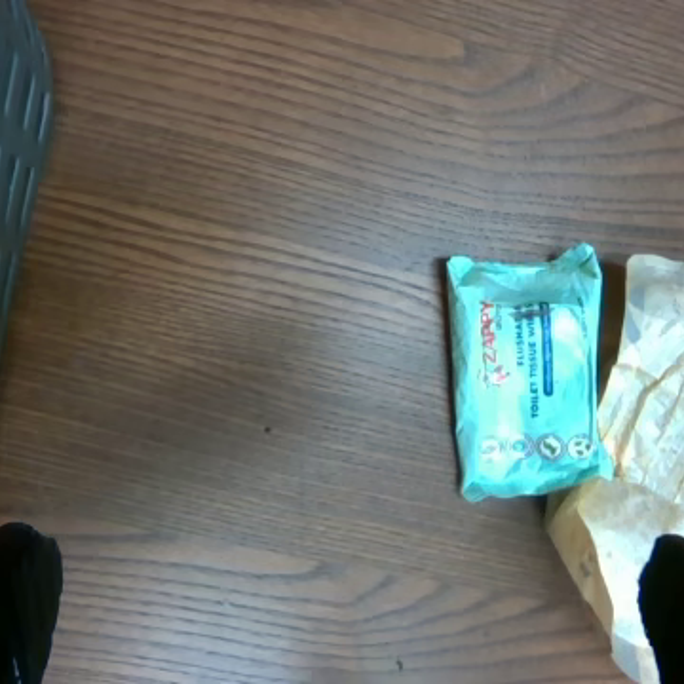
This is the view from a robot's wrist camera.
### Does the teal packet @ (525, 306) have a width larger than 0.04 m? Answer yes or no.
Yes.

